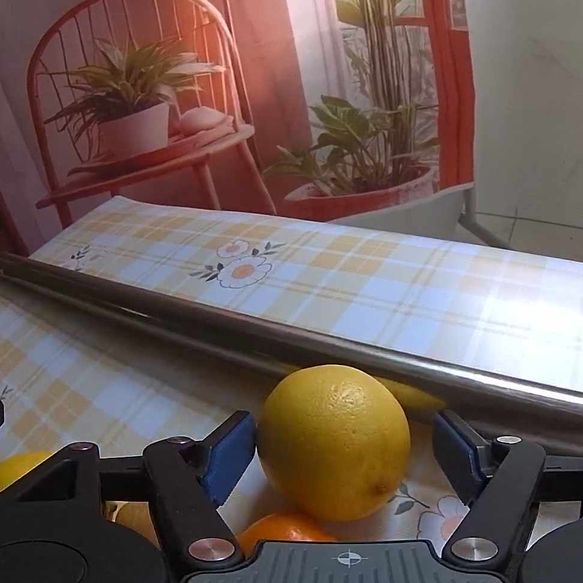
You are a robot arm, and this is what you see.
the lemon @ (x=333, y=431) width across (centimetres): 5
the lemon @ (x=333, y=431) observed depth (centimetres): 12
